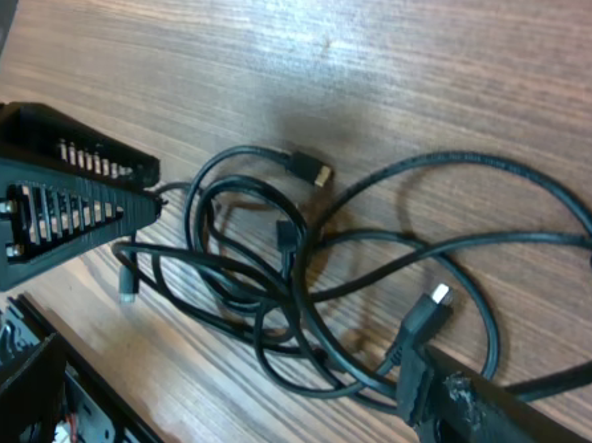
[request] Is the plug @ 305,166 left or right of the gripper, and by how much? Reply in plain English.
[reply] The TCP must translate sideways to align with the plug @ 305,166, by 40 mm to the right.
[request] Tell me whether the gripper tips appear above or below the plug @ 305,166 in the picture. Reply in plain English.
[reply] The gripper tips appear below the plug @ 305,166 in the picture.
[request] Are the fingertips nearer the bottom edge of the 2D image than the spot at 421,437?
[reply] No.
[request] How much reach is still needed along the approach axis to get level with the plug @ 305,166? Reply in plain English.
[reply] In the pointing direction, the distance still to close between the jaws and the plug @ 305,166 is 181 mm.
